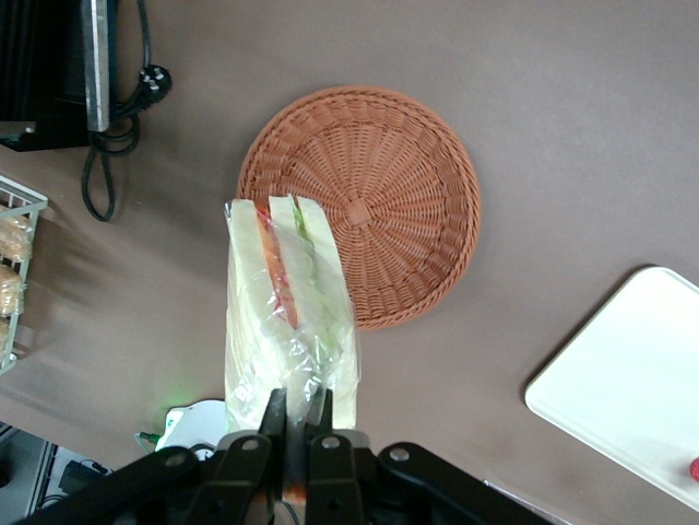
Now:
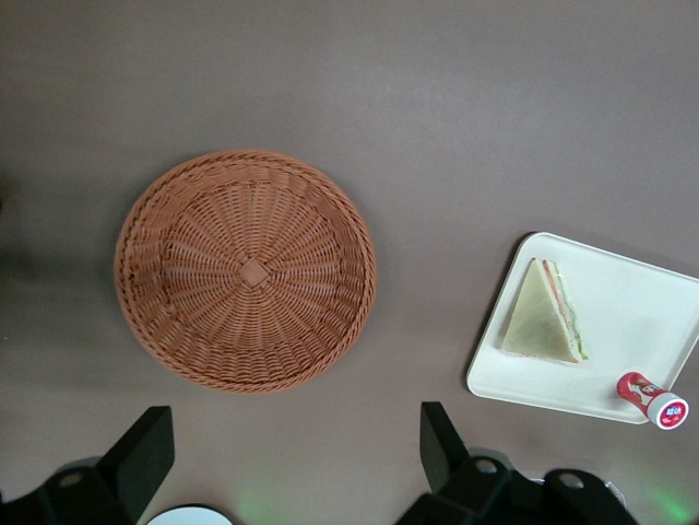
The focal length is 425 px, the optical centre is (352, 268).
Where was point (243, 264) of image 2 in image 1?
[351, 201]
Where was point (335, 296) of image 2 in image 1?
[426, 261]
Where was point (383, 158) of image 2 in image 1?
[520, 139]
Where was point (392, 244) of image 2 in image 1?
[498, 229]
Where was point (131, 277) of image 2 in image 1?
[253, 180]
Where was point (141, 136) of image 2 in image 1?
[301, 55]
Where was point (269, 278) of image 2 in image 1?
[370, 222]
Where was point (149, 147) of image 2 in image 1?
[304, 67]
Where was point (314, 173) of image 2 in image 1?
[447, 132]
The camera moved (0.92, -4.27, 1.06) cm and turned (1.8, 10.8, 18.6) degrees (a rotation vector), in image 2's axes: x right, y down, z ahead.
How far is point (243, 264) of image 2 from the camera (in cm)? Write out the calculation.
In image 1: (351, 201)
Lens distortion: small
Without the rotation = (351, 201) rotated by (-1.8, -10.8, -18.6) degrees = (252, 230)
Disparity in y = 230 − 264 = -34 px
Pixels from centre = 230 − 268 = -38 px
Depth = (focal length × move down − pixels from centre × move ahead) ÷ disparity = (425 × (-4.27) − (-38) × 1.06) ÷ (-34) = (-1814.75 − (-40.28)) ÷ (-34) = -1774.47 ÷ (-34) = 52.2 cm
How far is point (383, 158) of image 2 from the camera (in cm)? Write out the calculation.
In image 1: (520, 139)
Lens distortion: small
Without the rotation = (520, 139) rotated by (-1.8, -10.8, -18.6) degrees = (389, 127)
Disparity in y = 127 − 158 = -31 px
Pixels from centre = 127 − 268 = -141 px
Depth = (focal length × move down − pixels from centre × move ahead) ÷ disparity = (425 × (-4.27) − (-141) × 1.06) ÷ (-31) = (-1814.75 − (-149.46)) ÷ (-31) = -1665.29 ÷ (-31) = 53.7 cm
